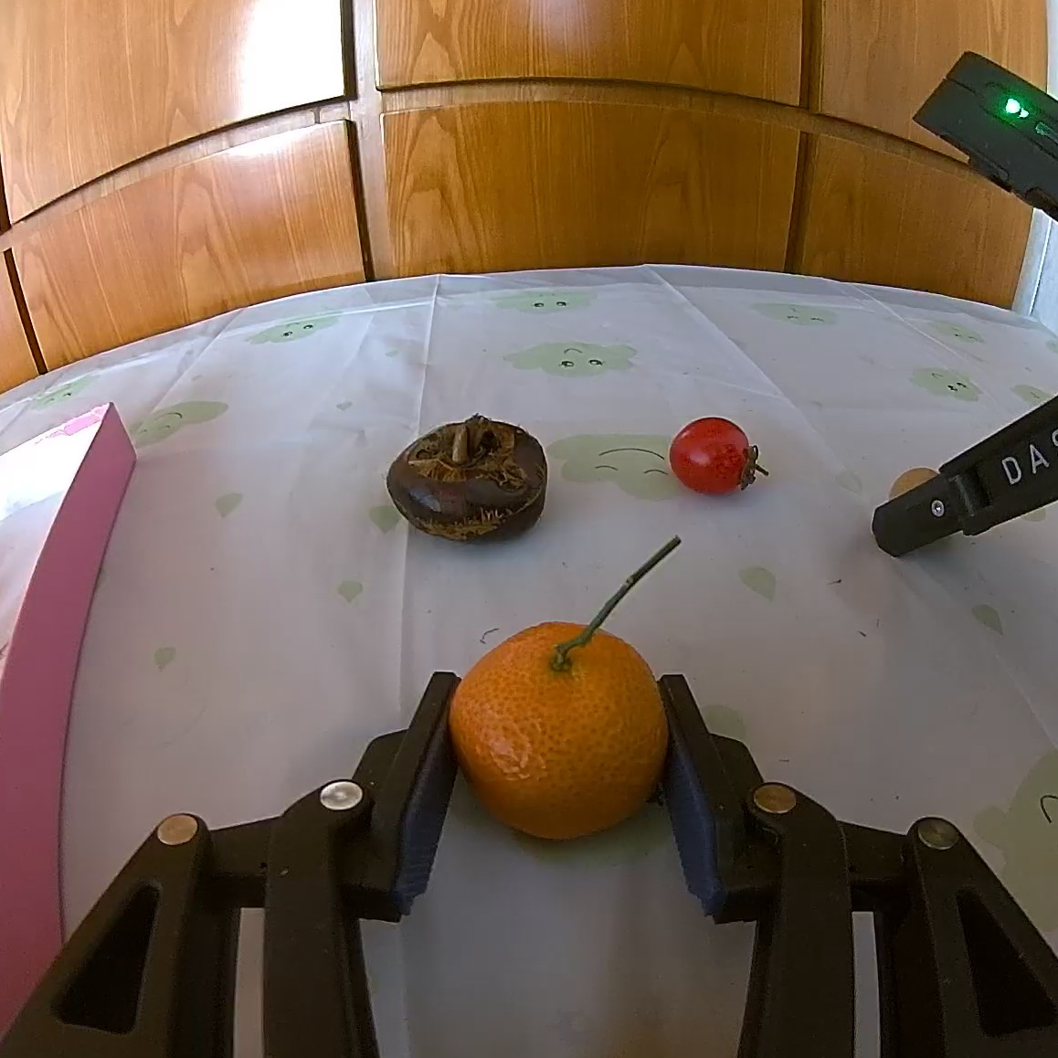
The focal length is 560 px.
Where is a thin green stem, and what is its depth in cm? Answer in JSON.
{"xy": [559, 658], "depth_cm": 9.3}
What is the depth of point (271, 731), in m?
0.115
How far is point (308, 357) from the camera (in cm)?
28.1
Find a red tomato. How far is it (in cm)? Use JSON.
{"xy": [711, 456], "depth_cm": 17.9}
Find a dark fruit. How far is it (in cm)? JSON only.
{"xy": [468, 481], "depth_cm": 15.7}
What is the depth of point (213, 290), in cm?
38.4
